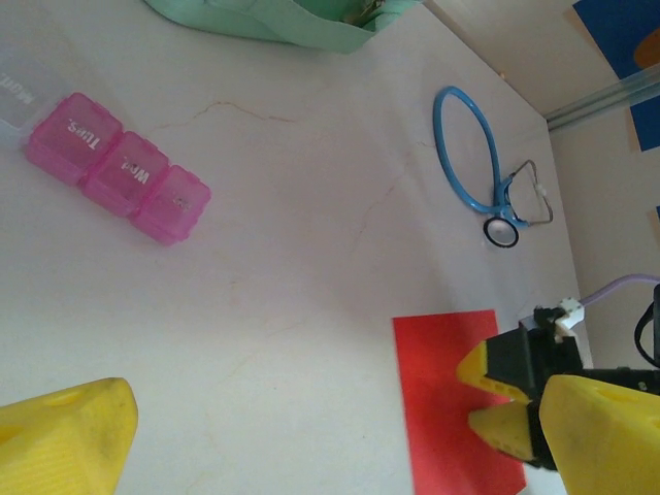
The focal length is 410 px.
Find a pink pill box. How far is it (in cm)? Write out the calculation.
Position in the image: (119, 170)
Endpoints: (102, 206), (153, 144)
Apparent size = sqrt((153 - 102)**2 + (206 - 144)**2) = 80 px
Real size ~ 4.2 cm
Distance from the camera = focal length * real size / apparent size = 410 * 4.2 / 80 = 21.5 cm
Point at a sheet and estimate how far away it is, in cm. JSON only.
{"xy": [443, 414], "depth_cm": 37.9}
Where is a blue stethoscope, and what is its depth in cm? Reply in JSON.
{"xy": [480, 170], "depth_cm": 55.0}
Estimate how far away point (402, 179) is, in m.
0.42
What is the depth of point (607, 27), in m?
0.65
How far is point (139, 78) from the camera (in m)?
0.25
